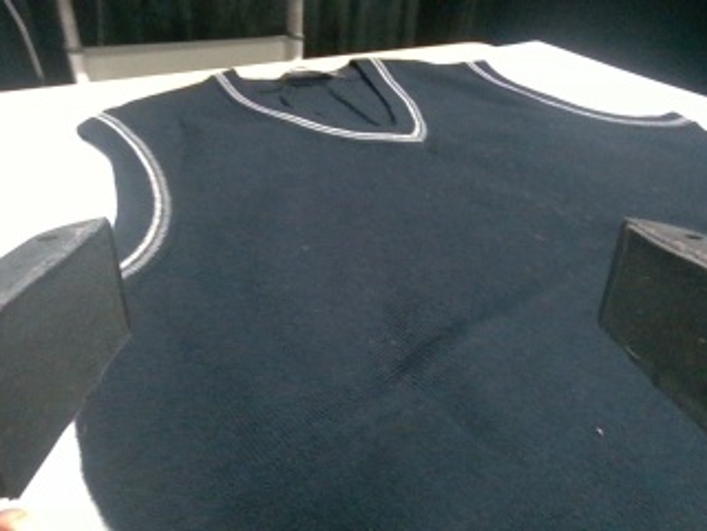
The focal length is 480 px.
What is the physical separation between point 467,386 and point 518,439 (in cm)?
2.5

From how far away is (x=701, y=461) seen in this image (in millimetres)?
159

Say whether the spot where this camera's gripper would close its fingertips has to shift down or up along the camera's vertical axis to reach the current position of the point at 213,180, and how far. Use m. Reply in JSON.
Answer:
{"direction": "up", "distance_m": 0.045}

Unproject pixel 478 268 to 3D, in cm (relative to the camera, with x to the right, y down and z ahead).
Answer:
(6.0, 0.2, 23.1)

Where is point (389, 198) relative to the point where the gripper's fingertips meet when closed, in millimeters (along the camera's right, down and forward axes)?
(19, -34, 165)

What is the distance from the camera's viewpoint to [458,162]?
0.315 metres

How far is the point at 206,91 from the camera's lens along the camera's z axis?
15.56 inches

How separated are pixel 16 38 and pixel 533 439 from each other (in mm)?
1723

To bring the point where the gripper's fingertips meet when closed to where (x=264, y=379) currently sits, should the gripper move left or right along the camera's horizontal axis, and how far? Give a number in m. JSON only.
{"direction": "left", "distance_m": 0.033}

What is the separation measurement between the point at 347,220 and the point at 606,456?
0.154m

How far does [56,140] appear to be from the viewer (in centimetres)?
30.3

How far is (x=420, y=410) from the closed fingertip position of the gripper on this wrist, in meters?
0.080

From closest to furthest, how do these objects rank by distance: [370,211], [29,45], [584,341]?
[584,341] < [370,211] < [29,45]

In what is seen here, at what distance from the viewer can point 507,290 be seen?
220 millimetres

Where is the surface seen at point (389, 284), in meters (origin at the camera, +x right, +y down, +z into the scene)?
(0.016, 0.008, 0.216)

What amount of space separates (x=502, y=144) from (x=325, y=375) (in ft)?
0.802

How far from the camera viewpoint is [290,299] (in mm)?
201

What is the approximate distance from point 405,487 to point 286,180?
0.189m

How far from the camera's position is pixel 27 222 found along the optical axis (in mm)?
231

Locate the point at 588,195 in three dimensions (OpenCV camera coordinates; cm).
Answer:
(14.6, -4.3, 30.2)

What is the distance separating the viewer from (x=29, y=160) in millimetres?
279

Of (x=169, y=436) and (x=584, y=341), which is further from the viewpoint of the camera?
(x=584, y=341)

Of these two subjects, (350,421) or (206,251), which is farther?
(206,251)

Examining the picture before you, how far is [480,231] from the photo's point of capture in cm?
25.7

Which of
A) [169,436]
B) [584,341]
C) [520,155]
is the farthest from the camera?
[520,155]

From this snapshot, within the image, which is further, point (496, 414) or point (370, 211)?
point (370, 211)

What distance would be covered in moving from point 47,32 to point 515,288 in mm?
1648
